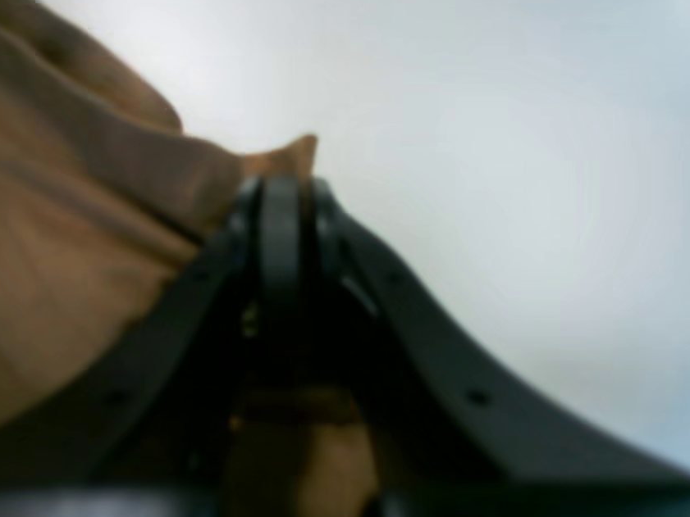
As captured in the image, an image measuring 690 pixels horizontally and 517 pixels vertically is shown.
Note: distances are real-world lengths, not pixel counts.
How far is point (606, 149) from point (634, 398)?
6.8 centimetres

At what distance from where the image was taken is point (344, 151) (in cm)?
13.0

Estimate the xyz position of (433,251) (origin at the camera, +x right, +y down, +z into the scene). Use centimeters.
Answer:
(2.4, -0.2, 12.6)

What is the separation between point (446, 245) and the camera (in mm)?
126

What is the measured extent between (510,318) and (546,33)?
0.089 metres

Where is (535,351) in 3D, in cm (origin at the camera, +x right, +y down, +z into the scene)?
(4.9, 2.4, 12.3)

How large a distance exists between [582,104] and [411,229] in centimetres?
6.5

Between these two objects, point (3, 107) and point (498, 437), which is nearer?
point (498, 437)

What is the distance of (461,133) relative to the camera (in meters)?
0.134

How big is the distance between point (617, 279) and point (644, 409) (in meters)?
0.033

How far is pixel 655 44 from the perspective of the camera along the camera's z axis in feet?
0.478

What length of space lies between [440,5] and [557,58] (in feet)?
0.128

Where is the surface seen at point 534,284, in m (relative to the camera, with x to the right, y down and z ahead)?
(0.050, 0.007, 0.126)

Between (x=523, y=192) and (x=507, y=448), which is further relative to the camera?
(x=523, y=192)

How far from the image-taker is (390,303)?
3.07 inches

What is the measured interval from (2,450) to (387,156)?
110 millimetres

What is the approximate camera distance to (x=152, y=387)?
58mm

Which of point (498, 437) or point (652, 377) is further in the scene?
point (652, 377)

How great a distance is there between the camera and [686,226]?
13.4cm

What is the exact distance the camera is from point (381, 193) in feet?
0.421

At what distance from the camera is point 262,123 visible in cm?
13.0
